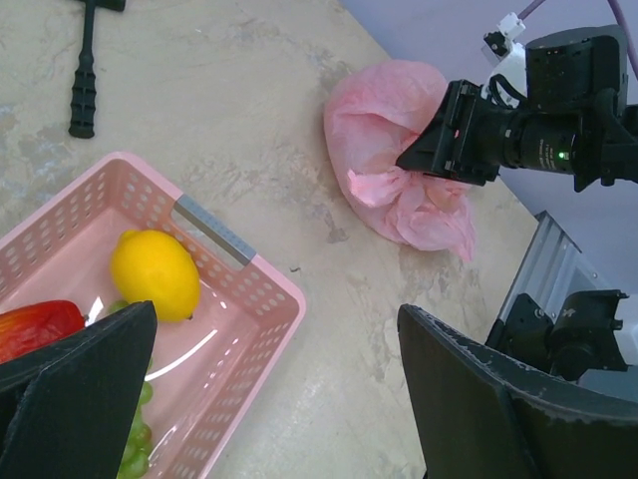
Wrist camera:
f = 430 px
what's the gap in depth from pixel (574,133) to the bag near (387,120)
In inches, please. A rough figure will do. by 7 inches
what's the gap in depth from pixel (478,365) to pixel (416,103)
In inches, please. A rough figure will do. by 18 inches
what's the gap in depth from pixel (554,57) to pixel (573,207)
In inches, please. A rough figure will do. by 16 inches
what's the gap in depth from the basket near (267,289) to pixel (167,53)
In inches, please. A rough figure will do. by 5 inches
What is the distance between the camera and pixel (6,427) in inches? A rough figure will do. About 3 inches from the camera.
